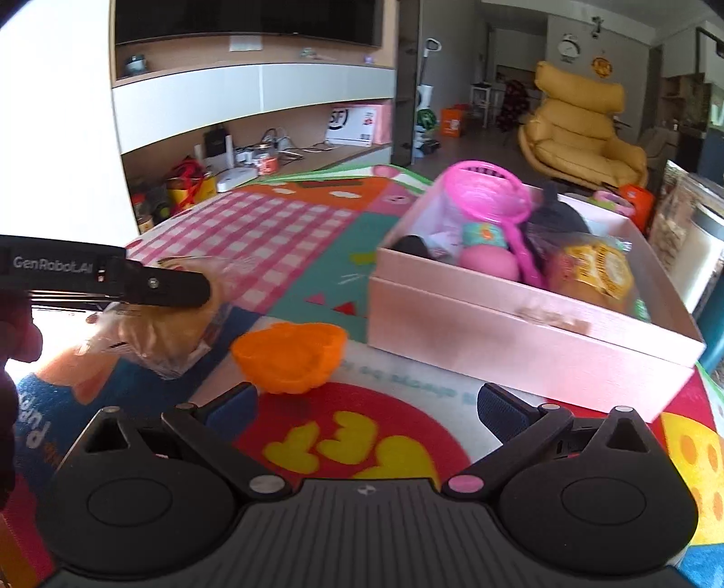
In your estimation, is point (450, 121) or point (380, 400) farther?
point (450, 121)

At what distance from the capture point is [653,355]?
0.420 feet

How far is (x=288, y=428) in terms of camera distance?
0.159 m

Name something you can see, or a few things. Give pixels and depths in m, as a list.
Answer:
- orange cup (290, 360): 0.160 m
- pink box (521, 344): 0.160 m

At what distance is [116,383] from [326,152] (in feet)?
5.704

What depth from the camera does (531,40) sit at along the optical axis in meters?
3.749

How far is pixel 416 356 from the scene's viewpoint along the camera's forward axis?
195 mm

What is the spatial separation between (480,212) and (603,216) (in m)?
0.130

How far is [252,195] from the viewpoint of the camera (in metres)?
0.397

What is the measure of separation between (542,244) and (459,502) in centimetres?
21.2

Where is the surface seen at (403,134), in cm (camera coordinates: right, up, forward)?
(26.3, 121.1, 217.3)

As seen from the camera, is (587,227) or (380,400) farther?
(587,227)

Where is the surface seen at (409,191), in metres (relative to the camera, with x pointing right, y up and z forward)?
(0.057, 0.152, 0.431)

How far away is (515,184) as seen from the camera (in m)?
0.278

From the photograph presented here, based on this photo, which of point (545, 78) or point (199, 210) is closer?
point (199, 210)

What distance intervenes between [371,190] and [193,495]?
0.419 metres

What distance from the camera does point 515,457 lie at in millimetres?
63

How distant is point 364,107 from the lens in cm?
173.4
